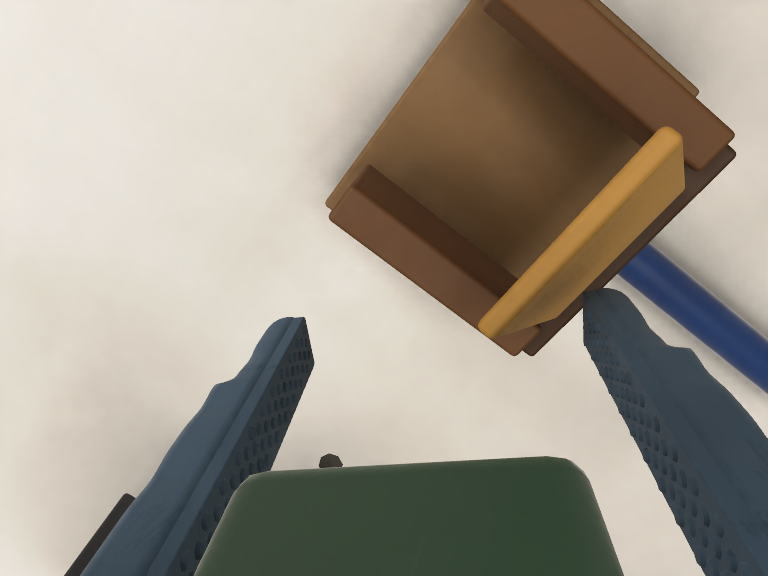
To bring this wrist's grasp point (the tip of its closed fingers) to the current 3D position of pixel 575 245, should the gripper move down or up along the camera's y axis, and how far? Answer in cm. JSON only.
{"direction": "up", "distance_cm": 2.2}

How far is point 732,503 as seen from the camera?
81 mm

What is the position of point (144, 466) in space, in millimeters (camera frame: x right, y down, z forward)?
(-158, 118, 369)

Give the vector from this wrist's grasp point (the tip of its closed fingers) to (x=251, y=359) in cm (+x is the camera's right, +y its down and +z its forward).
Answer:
(-5.2, 0.7, -2.0)

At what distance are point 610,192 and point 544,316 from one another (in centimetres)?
6.3

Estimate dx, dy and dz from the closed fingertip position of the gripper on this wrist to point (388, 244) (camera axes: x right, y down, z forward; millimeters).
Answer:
(-16, -28, 36)

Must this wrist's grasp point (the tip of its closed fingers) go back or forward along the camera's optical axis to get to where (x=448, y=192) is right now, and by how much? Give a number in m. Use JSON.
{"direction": "forward", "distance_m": 0.093}

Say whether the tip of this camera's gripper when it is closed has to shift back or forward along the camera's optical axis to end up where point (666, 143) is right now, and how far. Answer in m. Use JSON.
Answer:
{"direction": "back", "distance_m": 0.044}

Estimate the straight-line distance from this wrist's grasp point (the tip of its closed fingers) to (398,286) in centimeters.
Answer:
13.9

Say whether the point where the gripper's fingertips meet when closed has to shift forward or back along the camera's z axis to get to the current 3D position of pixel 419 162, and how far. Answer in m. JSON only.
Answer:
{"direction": "forward", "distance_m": 0.089}

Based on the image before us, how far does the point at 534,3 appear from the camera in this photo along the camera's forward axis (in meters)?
0.170

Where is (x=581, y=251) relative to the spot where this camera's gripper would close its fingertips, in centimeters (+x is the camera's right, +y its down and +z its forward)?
(3.1, -2.1, -3.0)

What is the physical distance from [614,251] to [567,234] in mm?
59

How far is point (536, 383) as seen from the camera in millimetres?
320

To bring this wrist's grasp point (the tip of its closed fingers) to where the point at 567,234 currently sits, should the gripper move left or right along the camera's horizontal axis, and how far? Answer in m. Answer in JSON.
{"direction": "right", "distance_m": 0.027}

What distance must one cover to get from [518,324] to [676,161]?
5.7cm

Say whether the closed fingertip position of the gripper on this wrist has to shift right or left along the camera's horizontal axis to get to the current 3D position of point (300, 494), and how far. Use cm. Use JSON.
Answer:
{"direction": "left", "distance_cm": 2.4}

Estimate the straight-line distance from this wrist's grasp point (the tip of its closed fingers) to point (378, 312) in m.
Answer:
0.146

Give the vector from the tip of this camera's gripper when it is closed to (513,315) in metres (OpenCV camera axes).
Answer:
(0.015, -0.005, -0.026)

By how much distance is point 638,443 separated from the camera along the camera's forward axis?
0.118 m
